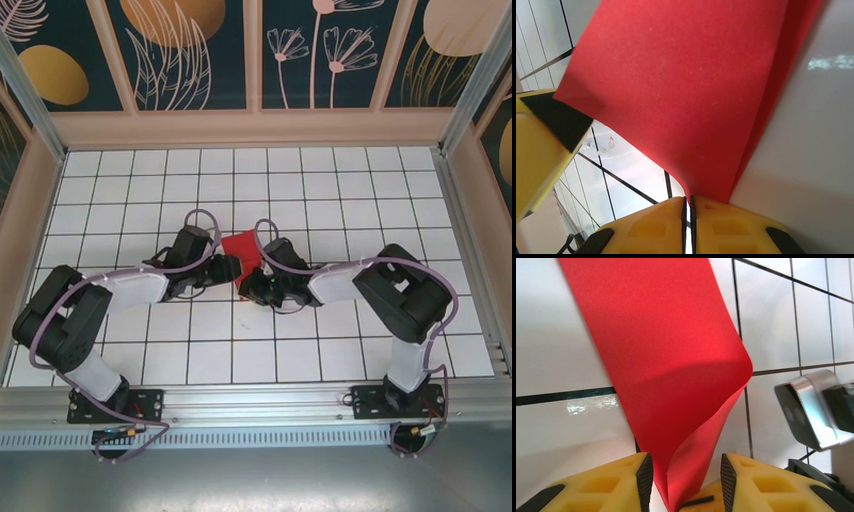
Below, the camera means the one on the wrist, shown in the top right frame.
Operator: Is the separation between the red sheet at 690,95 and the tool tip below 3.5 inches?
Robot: Yes.
